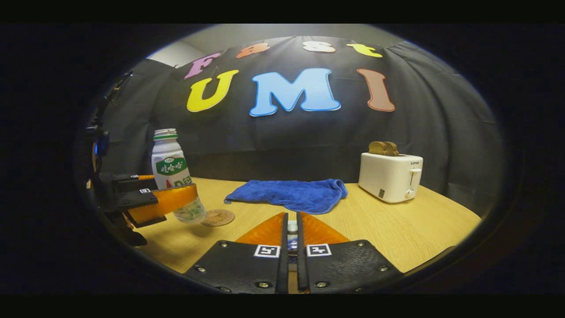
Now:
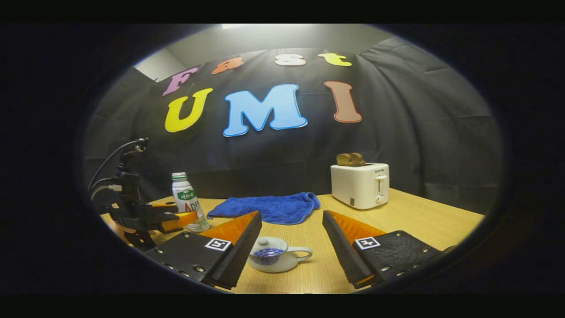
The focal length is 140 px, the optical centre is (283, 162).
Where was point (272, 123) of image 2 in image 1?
[303, 105]
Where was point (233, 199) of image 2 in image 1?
[254, 182]
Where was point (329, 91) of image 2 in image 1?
[362, 78]
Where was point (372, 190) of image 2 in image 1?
[404, 182]
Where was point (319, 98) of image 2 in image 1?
[352, 84]
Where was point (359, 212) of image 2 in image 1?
[386, 205]
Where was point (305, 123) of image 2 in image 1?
[339, 106]
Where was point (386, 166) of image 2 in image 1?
[420, 159]
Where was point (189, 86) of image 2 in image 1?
[212, 69]
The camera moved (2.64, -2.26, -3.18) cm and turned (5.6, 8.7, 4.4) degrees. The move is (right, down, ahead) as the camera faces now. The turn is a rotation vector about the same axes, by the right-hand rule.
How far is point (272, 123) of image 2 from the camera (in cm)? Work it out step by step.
Match in image 1: (303, 105)
Lens distortion: too large to triangulate
Estimated depth ≈ 57.3 cm
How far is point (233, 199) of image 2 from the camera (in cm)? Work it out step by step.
Match in image 1: (254, 182)
Lens distortion: too large to triangulate
Estimated depth ≈ 55.6 cm
